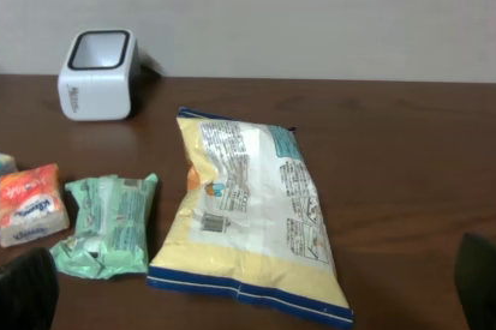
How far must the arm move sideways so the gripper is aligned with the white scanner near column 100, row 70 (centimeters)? The off-center distance of the white scanner near column 100, row 70 from the gripper centerline is 18.6 centimeters left.
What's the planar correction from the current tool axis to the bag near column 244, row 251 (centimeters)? To center the bag near column 244, row 251 on the tool axis, the gripper moves 0.3 centimeters left and 9.6 centimeters down.
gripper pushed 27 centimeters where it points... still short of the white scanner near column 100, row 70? Yes.
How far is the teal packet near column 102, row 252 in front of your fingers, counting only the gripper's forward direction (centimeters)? Projected onto the approach axis, the distance from the fingertips to the teal packet near column 102, row 252 comes to 14.4 centimeters.
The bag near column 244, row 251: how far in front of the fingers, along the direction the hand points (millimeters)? The fingertips would draw even with the bag near column 244, row 251 after a forward move of 120 millimeters.
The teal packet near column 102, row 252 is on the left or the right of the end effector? Relative to the gripper, the teal packet near column 102, row 252 is on the left.
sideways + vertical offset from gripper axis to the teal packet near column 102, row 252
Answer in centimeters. To center the teal packet near column 102, row 252 on the tool axis, the gripper moves 10.4 centimeters left and 11.9 centimeters down.
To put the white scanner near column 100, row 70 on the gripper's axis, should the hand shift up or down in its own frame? For pointing at the white scanner near column 100, row 70, the required vertical shift in the gripper's own frame is down.
